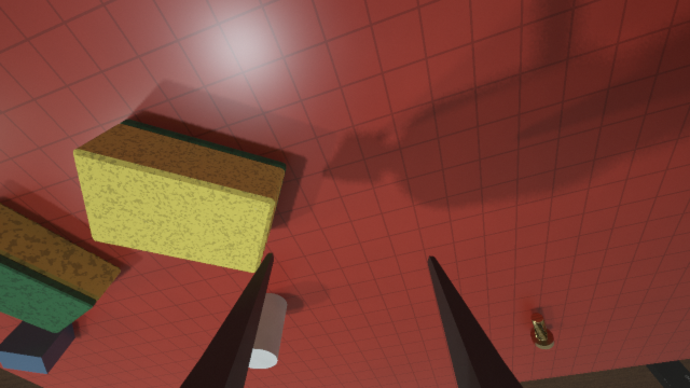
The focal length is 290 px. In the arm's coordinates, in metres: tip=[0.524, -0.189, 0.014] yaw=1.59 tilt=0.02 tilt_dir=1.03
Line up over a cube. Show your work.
Cube: at (35, 347)
Where the gripper would land: (348, 182)
Offset right in the picture ≈ -0.269 m
Offset up in the picture ≈ -0.155 m
Picture right, in the arm's axes = (cos(yaw), sin(yaw)) = (cos(1.59), sin(1.59)) = (-0.019, 1.000)
Picture up, in the arm's axes = (-sin(yaw), cos(yaw)) = (-1.000, -0.019)
Move = offset right · picture right + offset up · picture up = -0.269 · (-0.019, 1.000) + (-0.155) · (-1.000, -0.019) = (0.160, -0.266) m
Goal = tip + move = (0.524, -0.189) + (0.160, -0.266) = (0.684, -0.455) m
Distance to move = √(0.160² + (-0.266)²) = 0.310 m
Lined up already (within 0.02 m)? 0.310 ≥ 0.02, so no
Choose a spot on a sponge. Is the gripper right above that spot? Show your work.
Sponge: at (178, 195)
Where the gripper would land: (348, 182)
Offset right in the picture ≈ -0.085 m
Offset up in the picture ≈ 0.018 m (measured parallel to the ground, though from here the point appears below the landing spot)
Picture right, in the arm's axes = (cos(yaw), sin(yaw)) = (cos(1.59), sin(1.59)) = (-0.019, 1.000)
Picture up, in the arm's axes = (-sin(yaw), cos(yaw)) = (-1.000, -0.019)
Move = offset right · picture right + offset up · picture up = -0.085 · (-0.019, 1.000) + 0.018 · (-1.000, -0.019) = (-0.016, -0.085) m
Goal = tip + move = (0.524, -0.189) + (-0.016, -0.085) = (0.508, -0.274) m
Distance to move = √((-0.016)² + (-0.085)²) = 0.086 m
Lined up (within 0.02 m)? 0.086 ≥ 0.02, so no
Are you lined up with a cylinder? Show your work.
Cylinder: at (268, 332)
Where the gripper would land: (348, 182)
Offset right in the picture ≈ -0.060 m
Offset up in the picture ≈ -0.118 m
Picture right, in the arm's axes = (cos(yaw), sin(yaw)) = (cos(1.59), sin(1.59)) = (-0.019, 1.000)
Picture up, in the arm's axes = (-sin(yaw), cos(yaw)) = (-1.000, -0.019)
Move = offset right · picture right + offset up · picture up = -0.060 · (-0.019, 1.000) + (-0.118) · (-1.000, -0.019) = (0.119, -0.058) m
Goal = tip + move = (0.524, -0.189) + (0.119, -0.058) = (0.643, -0.247) m
Distance to move = √(0.119² + (-0.058)²) = 0.132 m
Lined up (within 0.02 m)? 0.132 ≥ 0.02, so no
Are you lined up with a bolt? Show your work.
Bolt: at (541, 334)
Where the gripper would land: (348, 182)
Offset right in the picture ≈ 0.184 m
Offset up in the picture ≈ -0.159 m
Picture right, in the arm's axes = (cos(yaw), sin(yaw)) = (cos(1.59), sin(1.59)) = (-0.019, 1.000)
Picture up, in the arm's axes = (-sin(yaw), cos(yaw)) = (-1.000, -0.019)
Move = offset right · picture right + offset up · picture up = 0.184 · (-0.019, 1.000) + (-0.159) · (-1.000, -0.019) = (0.156, 0.187) m
Goal = tip + move = (0.524, -0.189) + (0.156, 0.187) = (0.680, -0.002) m
Distance to move = √(0.156² + 0.187²) = 0.244 m
Lined up (within 0.02 m)? 0.244 ≥ 0.02, so no
